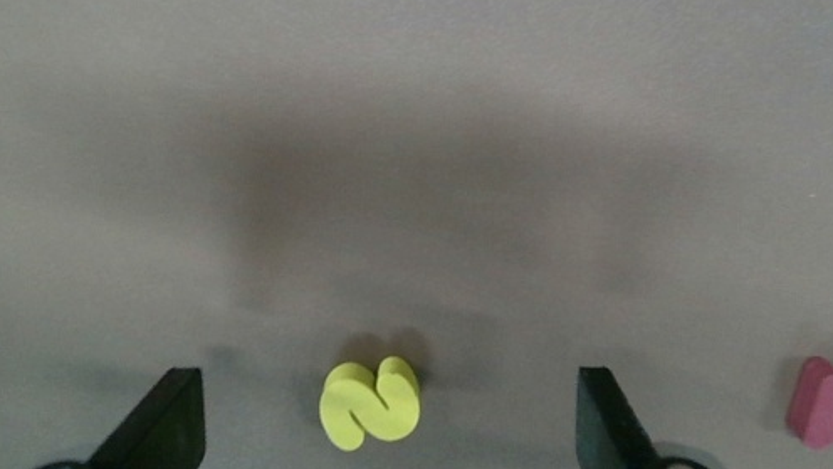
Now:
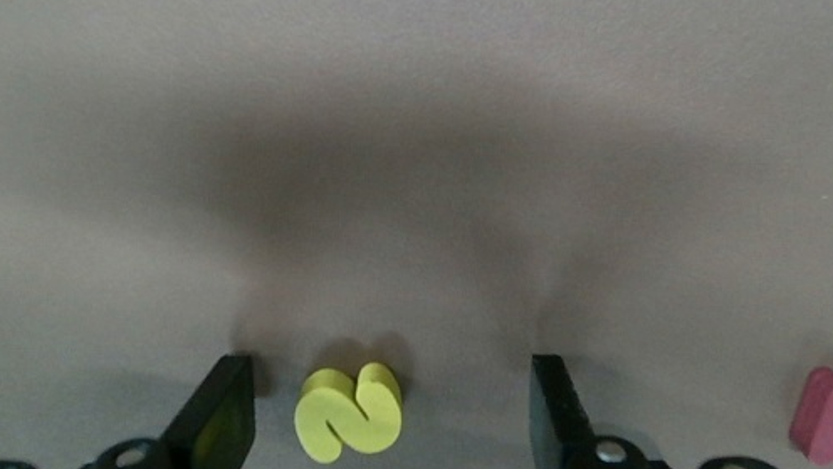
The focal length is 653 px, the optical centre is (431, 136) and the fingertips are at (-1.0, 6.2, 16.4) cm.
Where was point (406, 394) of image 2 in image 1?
[424, 386]
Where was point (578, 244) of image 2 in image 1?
[584, 244]
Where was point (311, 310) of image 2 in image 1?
[330, 306]
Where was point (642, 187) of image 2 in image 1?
[641, 189]
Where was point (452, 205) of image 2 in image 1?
[464, 208]
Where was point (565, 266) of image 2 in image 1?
[572, 265]
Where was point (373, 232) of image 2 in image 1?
[388, 234]
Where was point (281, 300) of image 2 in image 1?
[302, 297]
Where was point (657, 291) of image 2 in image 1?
[659, 287]
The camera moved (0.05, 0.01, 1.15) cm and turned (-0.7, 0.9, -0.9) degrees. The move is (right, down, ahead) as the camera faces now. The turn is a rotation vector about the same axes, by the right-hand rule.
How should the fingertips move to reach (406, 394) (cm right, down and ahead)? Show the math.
In image 1: (424, 386)
Lens distortion: small
Without the rotation = (424, 386) rotated by (0.7, -0.9, 0.9) degrees = (410, 377)
Disparity in y = 377 - 394 = -17 px
Pixels from centre = 377 - 136 = 241 px
Depth = (focal length · move down - pixels from centre · move ahead) / disparity = (653 · 0.01 - 241 · 1.15) / (-17) = (6.53 - 277.15) / (-17) = -270.62 / (-17) = 15.9 cm
Right of the camera = (x - centre x) · depth / focal length = (406 - 431) · 15.9 / 653 = -0.6 cm
Down from the camera = (y - centre y) · depth / focal length = (394 - 136) · 15.9 / 653 = 6.3 cm
Offset = (right, down, depth) - fingertips = (-0.6, 6.3, 15.9) - (-1.0, 6.2, 16.4) = (0.4, 0.1, -0.5) cm
Between the fingers? yes
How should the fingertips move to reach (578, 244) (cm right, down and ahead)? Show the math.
In image 1: (584, 244)
Lens distortion: small
Without the rotation = (584, 244) rotated by (0.7, -0.9, 0.9) degrees = (571, 238)
Disparity in x = 571 - 578 = -7 px, too small to triangulate
Estimated depth ≈ 14.8 cm
Right of the camera = (x - centre x) · depth / focal length = (578 - 431) · 14.8 / 653 = 3.3 cm
Down from the camera = (y - centre y) · depth / focal length = (244 - 136) · 14.8 / 653 = 2.4 cm
Offset = (right, down, depth) - fingertips = (3.3, 2.4, 14.8) - (-1.0, 6.2, 16.4) = (4.3, -3.8, -1.6) cm
Between the fingers? no
